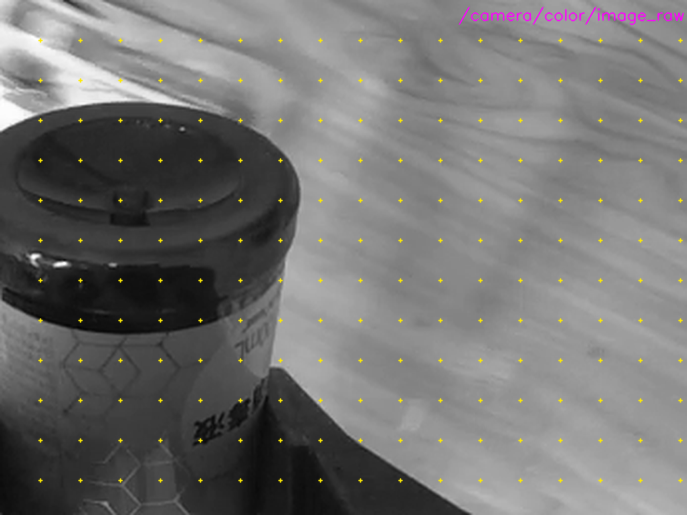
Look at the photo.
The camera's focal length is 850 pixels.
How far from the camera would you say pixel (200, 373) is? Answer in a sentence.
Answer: The scene depth at pixel (200, 373) is 105 millimeters.
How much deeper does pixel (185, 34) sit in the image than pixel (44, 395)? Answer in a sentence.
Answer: With pixel (44, 395) set to zero depth, pixel (185, 34) sits at 121 millimeters.
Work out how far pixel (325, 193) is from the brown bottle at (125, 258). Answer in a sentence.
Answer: The real-world distance between pixel (325, 193) and the brown bottle at (125, 258) is approximately 150 millimeters.
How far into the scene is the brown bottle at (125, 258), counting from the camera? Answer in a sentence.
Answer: The brown bottle at (125, 258) is at a depth of 93 millimeters.
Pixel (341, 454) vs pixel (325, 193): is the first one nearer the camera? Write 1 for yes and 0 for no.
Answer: 1
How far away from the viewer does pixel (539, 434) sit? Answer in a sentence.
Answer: Along the camera's viewing axis, pixel (539, 434) is 254 millimeters out.
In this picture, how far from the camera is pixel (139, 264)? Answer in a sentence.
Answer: The distance from the camera to pixel (139, 264) comes out to 93 millimeters.
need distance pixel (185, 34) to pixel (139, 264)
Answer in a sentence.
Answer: In the real scene, pixel (185, 34) and pixel (139, 264) are separated by 147 millimeters, point to point.
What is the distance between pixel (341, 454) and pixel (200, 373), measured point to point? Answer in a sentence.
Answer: Pixel (200, 373) lies at a distance from pixel (341, 454) of about 20 millimeters.
